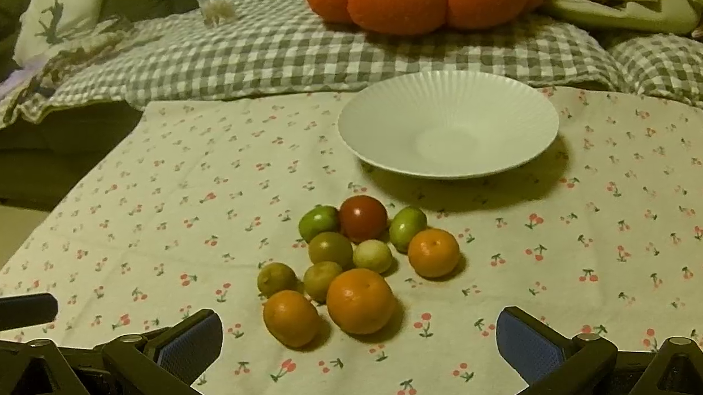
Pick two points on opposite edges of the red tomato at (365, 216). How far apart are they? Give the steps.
Physical size ≈ 3.6 cm
Edge pixels: (340, 223), (386, 211)
Size in pixels = √((386 - 340)² + (223 - 211)²) = 48 px
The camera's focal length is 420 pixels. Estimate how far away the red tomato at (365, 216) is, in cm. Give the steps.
Distance = focal length · physical size / size in pixels = 420 · 3.6 / 48 = 31.5 cm
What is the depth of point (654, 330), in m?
0.217
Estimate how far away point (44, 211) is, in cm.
99.1
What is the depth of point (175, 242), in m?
0.355
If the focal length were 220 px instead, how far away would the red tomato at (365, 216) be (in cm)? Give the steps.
Distance = focal length · physical size / size in pixels = 220 · 3.6 / 48 = 16.5 cm
